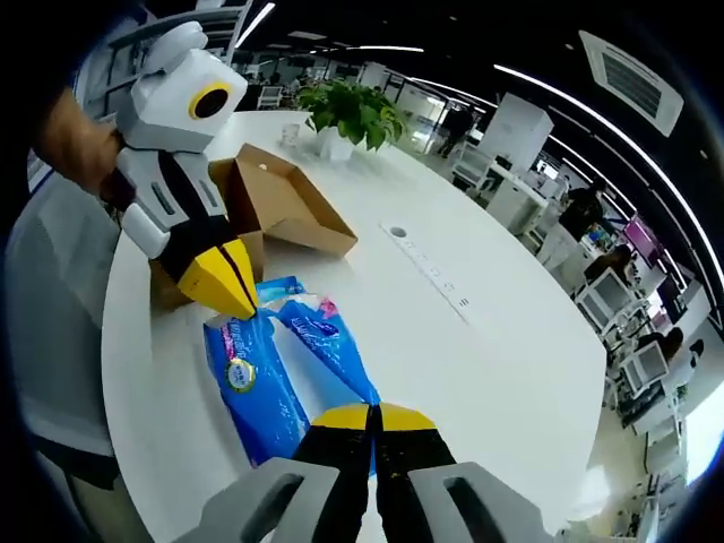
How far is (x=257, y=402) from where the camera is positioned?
4.32 inches

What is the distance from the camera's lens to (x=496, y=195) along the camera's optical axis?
2.638m

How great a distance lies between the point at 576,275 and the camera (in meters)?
1.993

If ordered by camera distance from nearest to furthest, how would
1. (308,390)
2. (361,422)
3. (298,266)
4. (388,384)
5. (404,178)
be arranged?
(361,422) → (308,390) → (388,384) → (298,266) → (404,178)

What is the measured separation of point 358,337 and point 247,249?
0.185m

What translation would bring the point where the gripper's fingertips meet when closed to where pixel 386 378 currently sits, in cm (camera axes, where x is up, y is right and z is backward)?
(-5.5, 0.6, -16.0)

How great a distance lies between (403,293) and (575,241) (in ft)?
8.390

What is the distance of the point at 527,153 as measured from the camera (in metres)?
3.804

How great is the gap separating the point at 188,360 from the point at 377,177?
0.736 m

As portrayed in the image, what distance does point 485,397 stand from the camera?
1.009ft

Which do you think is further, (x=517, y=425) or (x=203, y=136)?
(x=517, y=425)

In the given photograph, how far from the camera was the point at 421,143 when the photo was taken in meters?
4.530

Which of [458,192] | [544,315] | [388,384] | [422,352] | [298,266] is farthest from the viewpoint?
[458,192]

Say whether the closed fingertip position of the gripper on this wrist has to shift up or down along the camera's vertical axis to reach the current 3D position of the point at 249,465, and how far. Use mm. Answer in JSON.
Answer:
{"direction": "down", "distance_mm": 118}

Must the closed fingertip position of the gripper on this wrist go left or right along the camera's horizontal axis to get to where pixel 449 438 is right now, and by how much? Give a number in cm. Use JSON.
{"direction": "right", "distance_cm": 8.7}

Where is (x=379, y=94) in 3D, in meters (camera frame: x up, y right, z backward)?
(0.628, 0.023, -0.576)

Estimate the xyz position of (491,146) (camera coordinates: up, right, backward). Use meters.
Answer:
(3.266, 2.697, -4.216)

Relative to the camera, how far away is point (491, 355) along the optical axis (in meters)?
0.367

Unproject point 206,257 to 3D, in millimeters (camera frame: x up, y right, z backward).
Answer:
(17, -86, -102)

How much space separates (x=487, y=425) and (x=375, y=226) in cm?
44.0

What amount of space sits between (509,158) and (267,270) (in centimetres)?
568.9

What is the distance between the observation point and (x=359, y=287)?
0.377 meters

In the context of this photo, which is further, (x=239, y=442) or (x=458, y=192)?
(x=458, y=192)

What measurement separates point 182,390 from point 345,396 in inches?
8.36

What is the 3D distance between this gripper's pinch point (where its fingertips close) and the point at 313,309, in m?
0.064

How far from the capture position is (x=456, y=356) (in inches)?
13.55

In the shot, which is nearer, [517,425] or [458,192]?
[517,425]
